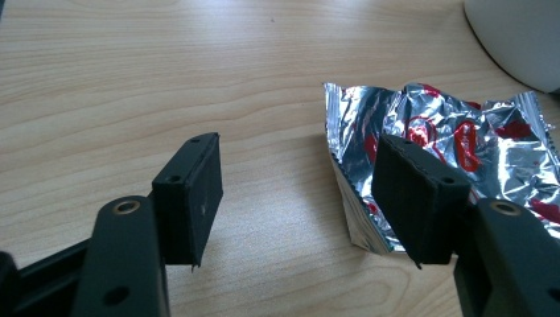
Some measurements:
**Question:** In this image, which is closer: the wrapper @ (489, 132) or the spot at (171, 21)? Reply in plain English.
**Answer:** The closer one is the wrapper @ (489, 132).

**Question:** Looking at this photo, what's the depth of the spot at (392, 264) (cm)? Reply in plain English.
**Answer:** Close to 14.2 centimetres.

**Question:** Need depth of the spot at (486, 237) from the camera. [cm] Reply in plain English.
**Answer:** The camera is 6.1 centimetres from the spot at (486, 237).

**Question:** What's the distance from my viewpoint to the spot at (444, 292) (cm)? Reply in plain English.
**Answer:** Approximately 13.9 centimetres.

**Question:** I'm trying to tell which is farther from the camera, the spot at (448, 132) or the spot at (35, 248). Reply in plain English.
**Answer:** The spot at (448, 132) is deeper.

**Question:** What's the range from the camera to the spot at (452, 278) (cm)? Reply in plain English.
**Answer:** Close to 14.4 centimetres.

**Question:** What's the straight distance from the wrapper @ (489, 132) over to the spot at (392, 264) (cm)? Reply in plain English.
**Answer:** I get 10.9 centimetres.

